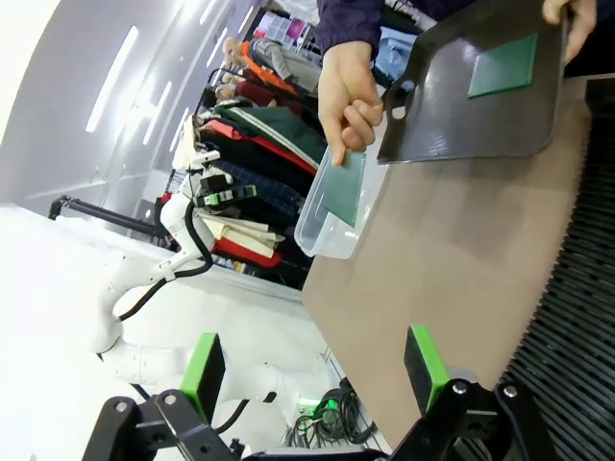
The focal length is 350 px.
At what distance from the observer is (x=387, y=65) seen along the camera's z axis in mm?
1717

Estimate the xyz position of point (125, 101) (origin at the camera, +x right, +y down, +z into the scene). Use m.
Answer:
(-2.143, -1.607, 3.450)

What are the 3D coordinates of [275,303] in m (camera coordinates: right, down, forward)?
(-0.206, 0.406, 2.143)

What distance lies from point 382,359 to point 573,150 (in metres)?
0.435

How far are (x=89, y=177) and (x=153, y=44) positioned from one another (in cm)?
174.3

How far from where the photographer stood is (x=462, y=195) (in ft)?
1.645

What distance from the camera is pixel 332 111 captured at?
1.347 feet

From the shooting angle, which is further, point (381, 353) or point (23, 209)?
point (23, 209)

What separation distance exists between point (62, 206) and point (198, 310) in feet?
3.840

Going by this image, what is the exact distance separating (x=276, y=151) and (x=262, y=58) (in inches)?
68.29

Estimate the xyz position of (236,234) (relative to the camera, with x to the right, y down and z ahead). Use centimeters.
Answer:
(-41.6, -2.0, 199.6)

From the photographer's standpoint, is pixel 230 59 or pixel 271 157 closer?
pixel 271 157

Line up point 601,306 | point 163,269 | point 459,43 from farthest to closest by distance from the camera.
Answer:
point 163,269 > point 459,43 > point 601,306

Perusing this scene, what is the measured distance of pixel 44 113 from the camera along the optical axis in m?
1.808

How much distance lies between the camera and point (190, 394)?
0.100 m

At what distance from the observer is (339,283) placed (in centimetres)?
81.9

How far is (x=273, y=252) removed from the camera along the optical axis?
2.101 meters

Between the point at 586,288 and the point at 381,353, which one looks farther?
the point at 381,353

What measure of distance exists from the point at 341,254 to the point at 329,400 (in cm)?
42.0

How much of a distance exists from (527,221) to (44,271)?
2242 millimetres

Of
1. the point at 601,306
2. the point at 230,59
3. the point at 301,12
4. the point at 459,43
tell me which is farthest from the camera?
the point at 230,59

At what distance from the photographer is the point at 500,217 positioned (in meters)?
0.410

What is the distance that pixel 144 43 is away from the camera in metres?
3.150
